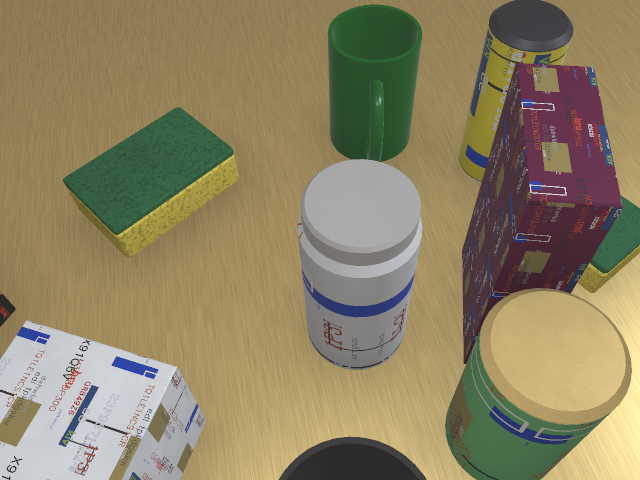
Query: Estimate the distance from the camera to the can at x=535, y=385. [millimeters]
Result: 259 mm.
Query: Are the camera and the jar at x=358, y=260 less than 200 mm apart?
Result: No.
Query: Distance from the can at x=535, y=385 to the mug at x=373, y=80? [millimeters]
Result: 249 mm.
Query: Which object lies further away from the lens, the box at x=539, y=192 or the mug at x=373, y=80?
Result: The mug.
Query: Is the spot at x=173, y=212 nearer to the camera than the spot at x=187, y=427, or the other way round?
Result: The spot at x=187, y=427.
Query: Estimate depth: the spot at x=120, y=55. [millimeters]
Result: 591 mm.
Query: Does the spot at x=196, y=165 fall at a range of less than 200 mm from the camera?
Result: No.
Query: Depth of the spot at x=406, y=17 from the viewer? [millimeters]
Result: 448 mm.
